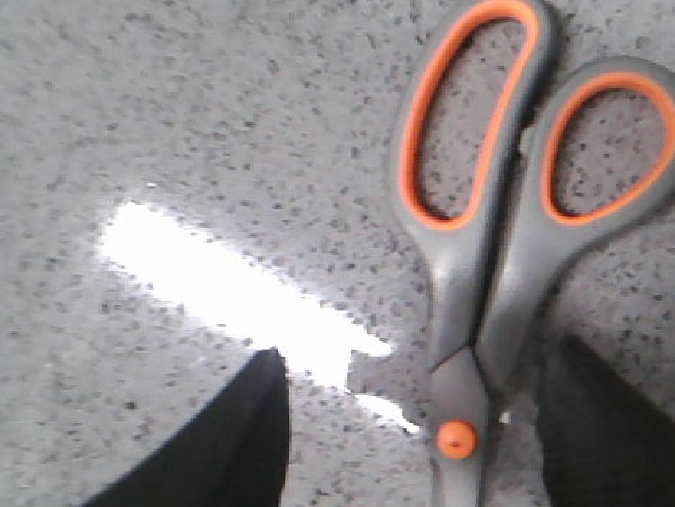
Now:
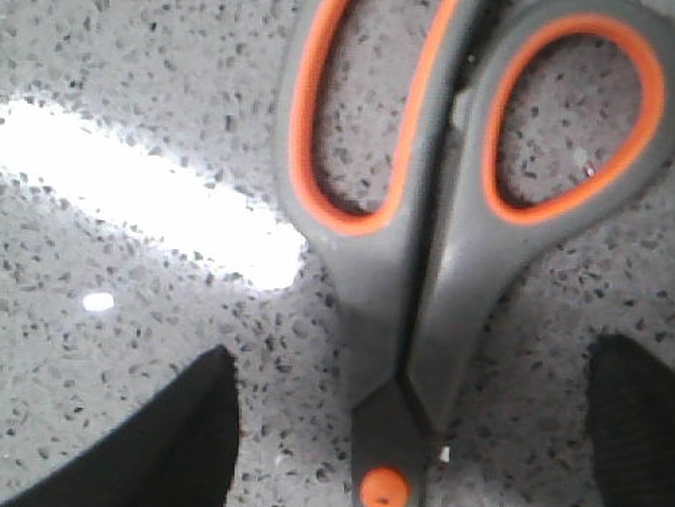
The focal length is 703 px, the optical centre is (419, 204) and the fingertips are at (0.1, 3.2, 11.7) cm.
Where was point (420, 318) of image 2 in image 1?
[489, 300]
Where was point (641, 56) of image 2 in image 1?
[663, 105]
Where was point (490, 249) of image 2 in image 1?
[543, 246]
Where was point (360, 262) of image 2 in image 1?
[445, 253]
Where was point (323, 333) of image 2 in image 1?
[414, 313]
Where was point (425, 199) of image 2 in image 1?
[497, 208]
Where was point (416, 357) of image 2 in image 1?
[485, 330]
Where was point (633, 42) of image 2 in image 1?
[658, 94]
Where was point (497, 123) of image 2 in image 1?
[552, 151]
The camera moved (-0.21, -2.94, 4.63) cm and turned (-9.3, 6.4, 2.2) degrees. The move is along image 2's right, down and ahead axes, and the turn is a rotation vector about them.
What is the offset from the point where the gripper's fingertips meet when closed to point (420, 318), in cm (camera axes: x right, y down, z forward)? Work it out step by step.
In image 1: (489, 300)
Lens distortion: small
With the camera's turn undone = (489, 300) rotated by (9.3, -6.4, -2.2) degrees = (411, 184)
Disparity in y = 184 - 318 = -134 px
Pixels from centre = 184 - 204 = -20 px
Depth = (focal length * move down - pixels from centre * move ahead) / disparity = (703 * (-2.94) - (-20) * 4.63) / (-134) = (-2066.82 - (-92.6)) / (-134) = -1974.22 / (-134) = 14.7 cm
Right of the camera = (x - centre x) * depth / focal length = (420 - 419) * 14.7 / 703 = 0.0 cm
Down from the camera = (y - centre y) * depth / focal length = (318 - 204) * 14.7 / 703 = 2.4 cm
Offset = (right, down, depth) - fingertips = (0.0, 2.4, 14.7) - (0.1, 3.2, 11.7) = (-0.1, -0.8, 3.0) cm
Between the fingers? no
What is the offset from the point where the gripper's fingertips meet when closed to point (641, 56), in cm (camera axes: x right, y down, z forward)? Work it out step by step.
In image 1: (663, 105)
Lens distortion: small
With the camera's turn undone = (663, 105) rotated by (9.3, -6.4, -2.2) degrees = (579, -18)
Disparity in y = -18 - 56 = -74 px
Pixels from centre = -18 - 204 = -222 px
Depth = (focal length * move down - pixels from centre * move ahead) / disparity = (703 * (-2.94) - (-222) * 4.63) / (-74) = (-2066.82 - (-1027.86)) / (-74) = -1038.96 / (-74) = 14.0 cm
Right of the camera = (x - centre x) * depth / focal length = (641 - 419) * 14.0 / 703 = 4.4 cm
Down from the camera = (y - centre y) * depth / focal length = (56 - 204) * 14.0 / 703 = -2.9 cm
Offset = (right, down, depth) - fingertips = (4.4, -2.9, 14.0) - (0.1, 3.2, 11.7) = (4.3, -6.1, 2.3) cm
Between the fingers? no
